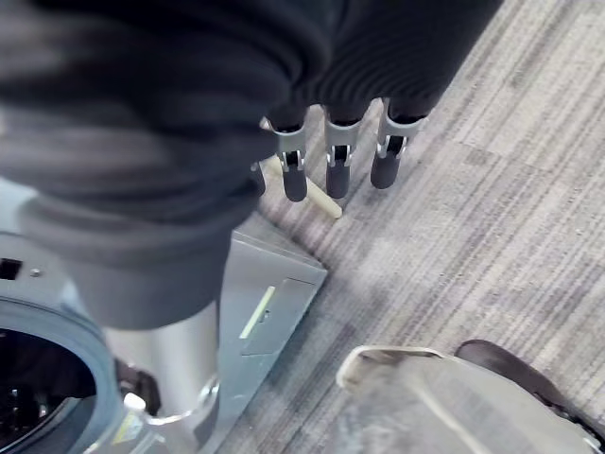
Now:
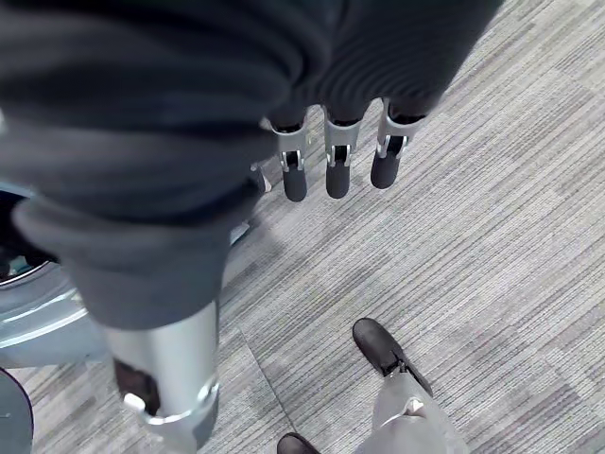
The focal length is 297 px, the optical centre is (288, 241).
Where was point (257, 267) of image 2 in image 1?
[362, 330]
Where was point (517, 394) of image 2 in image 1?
out of view
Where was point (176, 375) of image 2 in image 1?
on the gripper
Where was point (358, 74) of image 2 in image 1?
on the gripper
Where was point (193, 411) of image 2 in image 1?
on the gripper
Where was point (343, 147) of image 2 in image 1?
on the gripper
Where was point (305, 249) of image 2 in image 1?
[432, 287]
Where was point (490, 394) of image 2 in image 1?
out of view
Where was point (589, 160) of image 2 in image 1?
out of view
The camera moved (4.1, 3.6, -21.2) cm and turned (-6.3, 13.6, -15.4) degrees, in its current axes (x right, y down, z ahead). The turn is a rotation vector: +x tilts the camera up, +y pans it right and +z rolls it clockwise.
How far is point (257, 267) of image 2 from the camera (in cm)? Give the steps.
In image 1: (362, 330)
Lens distortion: small
With the camera's turn undone = (362, 330) rotated by (6.3, -13.6, 15.4) degrees = (269, 301)
Disparity in y = 301 − 267 = 34 px
Pixels from centre = 301 − 241 = 60 px
Depth = (focal length × move down − pixels from centre × move ahead) ÷ disparity = (297 × 3.6 − 60 × (-21.2)) ÷ 34 = (1069.2 − (-1272)) ÷ 34 = 2341.2 ÷ 34 = 68.9 cm
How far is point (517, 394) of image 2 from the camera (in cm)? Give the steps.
In image 1: out of view, so can't triangulate
Depth by eye ≈ 50.2 cm
